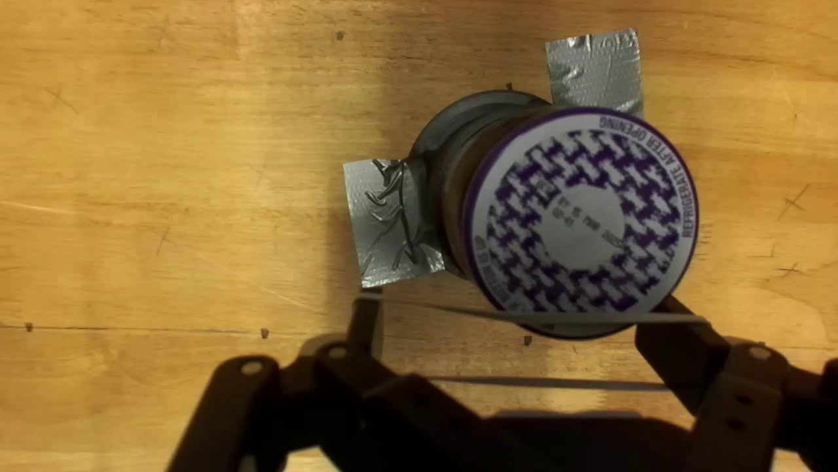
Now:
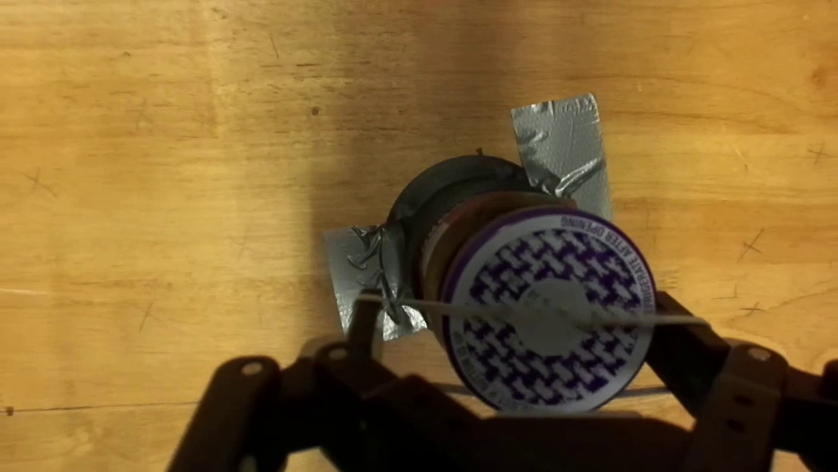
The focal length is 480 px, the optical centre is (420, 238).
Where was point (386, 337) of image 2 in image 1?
[402, 279]
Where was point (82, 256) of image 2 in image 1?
[102, 176]
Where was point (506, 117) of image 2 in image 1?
[540, 50]
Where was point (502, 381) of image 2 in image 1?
[524, 293]
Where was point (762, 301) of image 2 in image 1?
[800, 262]
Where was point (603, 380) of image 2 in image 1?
[633, 299]
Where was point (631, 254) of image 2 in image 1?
[674, 163]
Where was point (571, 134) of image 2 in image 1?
[608, 71]
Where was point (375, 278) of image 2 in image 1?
[394, 215]
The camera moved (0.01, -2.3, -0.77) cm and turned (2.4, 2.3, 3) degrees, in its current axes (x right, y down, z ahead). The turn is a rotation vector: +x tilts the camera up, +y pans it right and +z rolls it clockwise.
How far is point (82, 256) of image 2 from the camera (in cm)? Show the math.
Match in image 1: (102, 176)
Lens distortion: small
With the camera's turn undone = (102, 176) rotated by (-2.4, -2.3, -3) degrees = (72, 212)
Shift in y = 212 - 256 = -44 px
Pixels from centre = 212 - 238 = -26 px
Depth = (focal length · move down - pixels from centre · move ahead) / shift = (480 · (-2.3) - (-26) · (-0.77)) / (-44) = (-1104 - 20.02) / (-44) = -1124.02 / (-44) = 25.5 cm
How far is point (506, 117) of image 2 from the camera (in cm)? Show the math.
Match in image 1: (540, 50)
Lens distortion: small
With the camera's turn undone = (540, 50) rotated by (-2.4, -2.3, -3) degrees = (509, 69)
Shift in y = 69 - 117 = -48 px
Pixels from centre = 69 - 238 = -169 px
Depth = (focal length · move down - pixels from centre · move ahead) / shift = (480 · (-2.3) - (-169) · (-0.77)) / (-48) = (-1104 - 130.13) / (-48) = -1234.13 / (-48) = 25.7 cm
